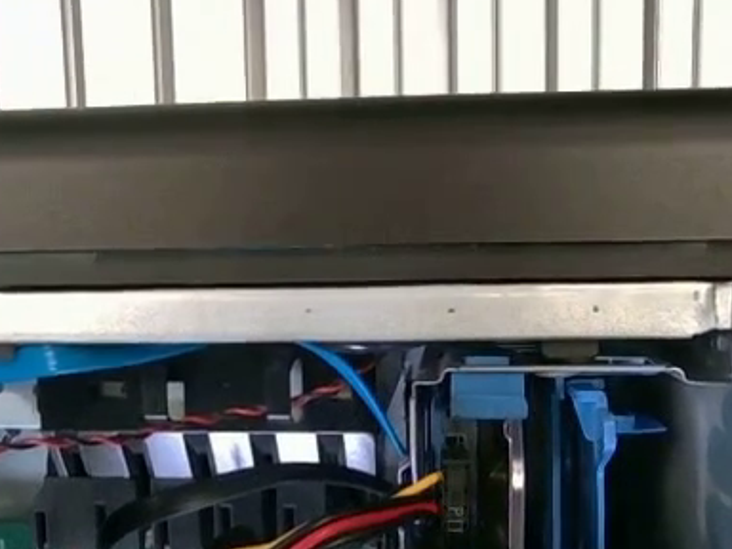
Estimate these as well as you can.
Query: Pick the nearer of pixel (405, 61) and pixel (488, 243). Reply in plain English.
Result: Pixel (488, 243) is the nearer one.
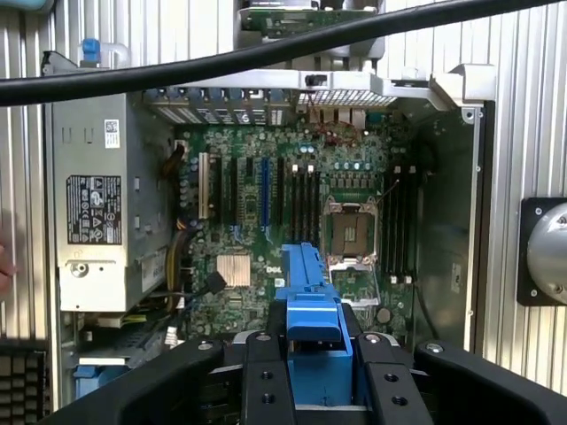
Query: Pick the nearer of pixel (104, 270) and the motherboard at (266, 177). Reply in plain English.
Result: Pixel (104, 270) is the nearer one.
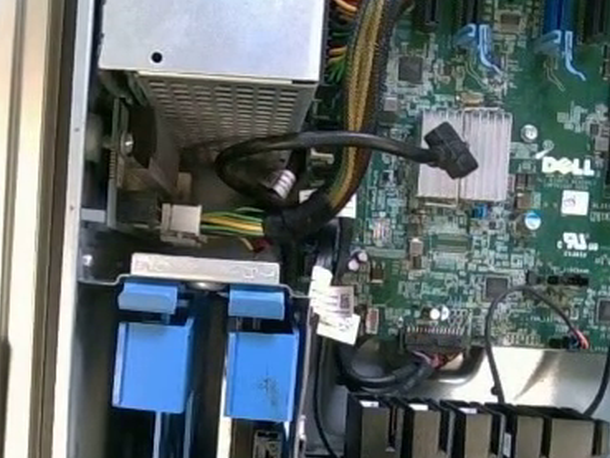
Query: Pick the nearer of pixel (152, 367) and pixel (552, 376). Reply in plain English.
Result: Pixel (152, 367) is the nearer one.
